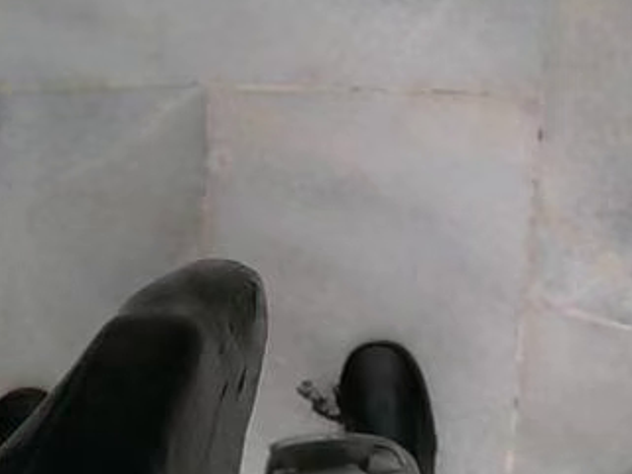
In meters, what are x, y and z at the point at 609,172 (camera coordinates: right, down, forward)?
(0.242, -0.053, 0.644)

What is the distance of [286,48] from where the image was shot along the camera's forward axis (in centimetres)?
68.7

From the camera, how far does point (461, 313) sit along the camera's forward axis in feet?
2.136

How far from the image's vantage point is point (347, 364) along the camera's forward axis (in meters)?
0.653

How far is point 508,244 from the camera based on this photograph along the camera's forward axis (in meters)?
0.650

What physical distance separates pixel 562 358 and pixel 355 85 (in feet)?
0.936

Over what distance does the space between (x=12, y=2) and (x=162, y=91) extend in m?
0.147

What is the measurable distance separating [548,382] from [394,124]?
0.817 feet

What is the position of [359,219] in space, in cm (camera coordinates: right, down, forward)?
(3.7, -1.4, 66.4)

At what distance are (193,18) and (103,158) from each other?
0.142 m

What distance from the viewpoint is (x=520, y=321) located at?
64.5cm

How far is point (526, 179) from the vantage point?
65.1 centimetres

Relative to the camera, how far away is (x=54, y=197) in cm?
71.4

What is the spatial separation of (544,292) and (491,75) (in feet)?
0.608

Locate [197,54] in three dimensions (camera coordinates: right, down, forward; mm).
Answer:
(-98, -154, 696)

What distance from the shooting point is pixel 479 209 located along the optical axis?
65.6 cm

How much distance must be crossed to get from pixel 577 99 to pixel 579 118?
16 mm

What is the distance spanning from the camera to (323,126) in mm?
682
